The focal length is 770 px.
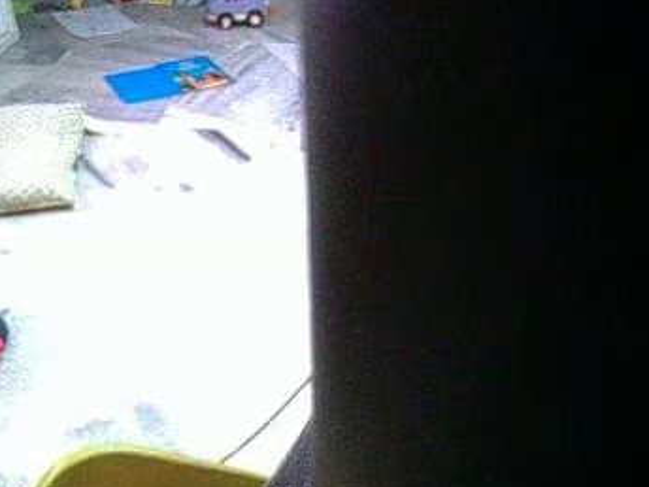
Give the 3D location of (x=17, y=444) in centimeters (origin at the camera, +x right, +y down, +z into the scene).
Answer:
(-43.8, 28.9, 111.9)

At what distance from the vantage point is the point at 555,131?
58 mm

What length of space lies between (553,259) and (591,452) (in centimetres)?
1.7

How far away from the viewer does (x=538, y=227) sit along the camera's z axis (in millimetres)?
59

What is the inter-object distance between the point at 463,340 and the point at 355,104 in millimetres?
21

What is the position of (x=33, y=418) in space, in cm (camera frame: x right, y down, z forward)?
(-43.1, 26.0, 115.9)

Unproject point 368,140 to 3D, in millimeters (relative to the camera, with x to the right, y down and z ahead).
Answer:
(4, -8, 63)

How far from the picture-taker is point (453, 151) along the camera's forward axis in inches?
2.37

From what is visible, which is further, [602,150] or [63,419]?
[63,419]

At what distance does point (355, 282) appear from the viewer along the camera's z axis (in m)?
0.07

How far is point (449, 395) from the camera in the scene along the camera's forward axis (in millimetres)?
64

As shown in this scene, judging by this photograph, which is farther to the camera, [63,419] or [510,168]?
[63,419]

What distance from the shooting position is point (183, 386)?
1.20m

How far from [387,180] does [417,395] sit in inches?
0.73

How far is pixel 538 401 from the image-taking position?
61 millimetres

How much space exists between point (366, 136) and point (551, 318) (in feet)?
0.07

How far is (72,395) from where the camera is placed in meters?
1.20

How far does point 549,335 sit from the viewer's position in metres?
0.06

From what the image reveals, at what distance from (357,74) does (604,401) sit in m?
0.03

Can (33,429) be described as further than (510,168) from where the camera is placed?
Yes
